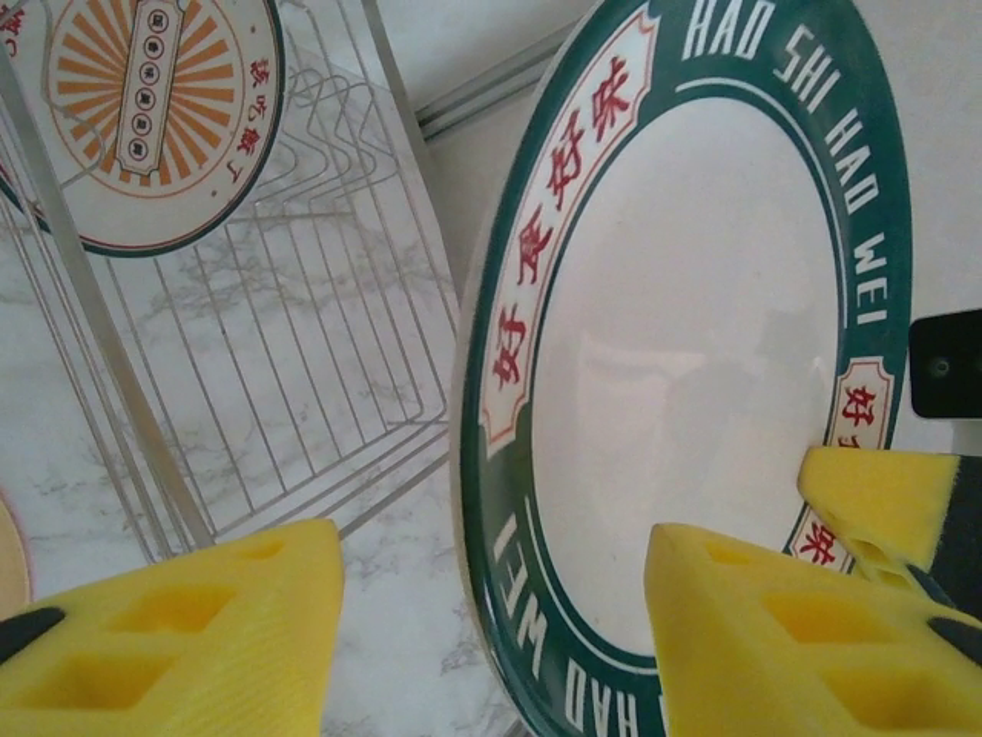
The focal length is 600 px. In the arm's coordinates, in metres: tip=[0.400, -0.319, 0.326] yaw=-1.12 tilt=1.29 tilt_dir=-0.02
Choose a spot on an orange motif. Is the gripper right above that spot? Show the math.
Orange motif: pixel (143, 102)
Going straight down, the gripper lands at: (495, 553)
Gap right in the image ≈ -0.014 m
Gap up in the image ≈ 0.239 m
Image right, in the arm's axes = (cos(yaw), sin(yaw)) = (cos(-1.12), sin(-1.12)) = (0.436, -0.900)
Image up, in the arm's axes = (-sin(yaw), cos(yaw)) = (0.900, 0.436)
Move = gap right × image right + gap up × image up = -0.014 × (0.436, -0.900) + 0.239 × (0.900, 0.436) = (0.209, 0.117) m
New position = tip + move = (0.400, -0.319) + (0.209, 0.117) = (0.609, -0.202) m
Length of the move = √(0.209² + 0.117²) = 0.240 m
Lined up (within 0.02 m)? 0.240 ≥ 0.02, so no
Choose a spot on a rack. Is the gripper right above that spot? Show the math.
Rack: pixel (309, 353)
Going straight down, the gripper lands at: (495, 553)
Gap right in the image ≈ 0.193 m, ignoring height (the point only appears left of the landing spot because of the viewpoint)
Gap up in the image ≈ 0.229 m
Image right, in the arm's axes = (cos(yaw), sin(yaw)) = (cos(-1.12), sin(-1.12)) = (0.436, -0.900)
Image up, in the arm's axes = (-sin(yaw), cos(yaw)) = (0.900, 0.436)
Move = gap right × image right + gap up × image up = 0.193 × (0.436, -0.900) + 0.229 × (0.900, 0.436) = (0.290, -0.074) m
New position = tip + move = (0.400, -0.319) + (0.290, -0.074) = (0.690, -0.393) m
Length of the move = √(0.290² + (-0.074)²) = 0.299 m
Lined up (within 0.02 m)? 0.299 ≥ 0.02, so no
